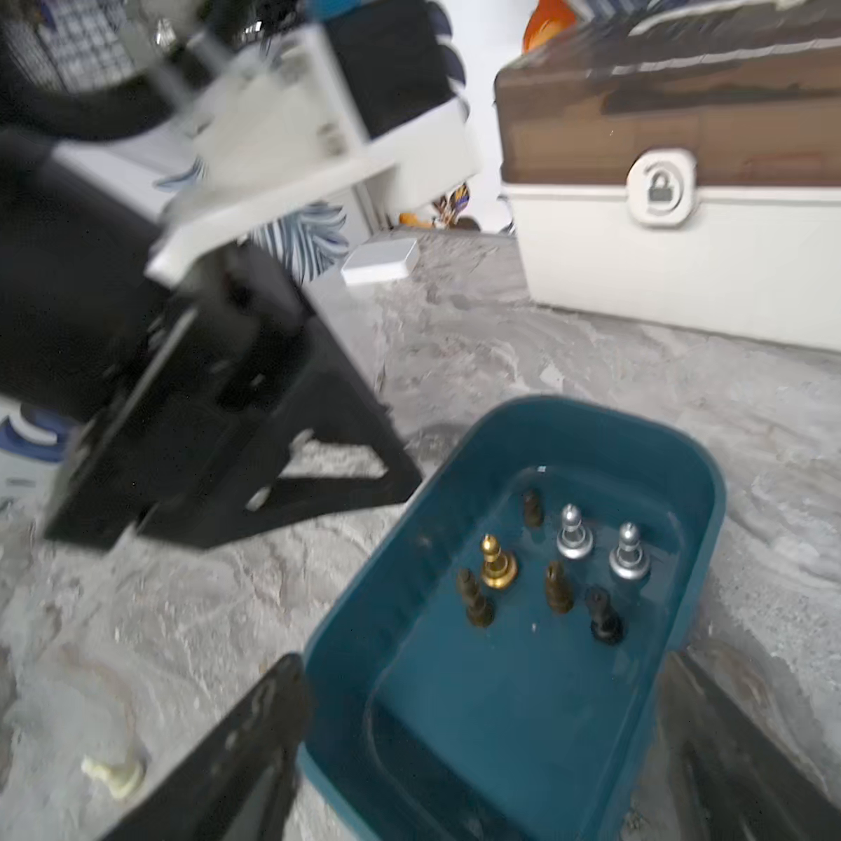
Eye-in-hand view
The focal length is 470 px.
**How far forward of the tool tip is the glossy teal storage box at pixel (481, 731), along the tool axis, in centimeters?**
9.5 centimeters

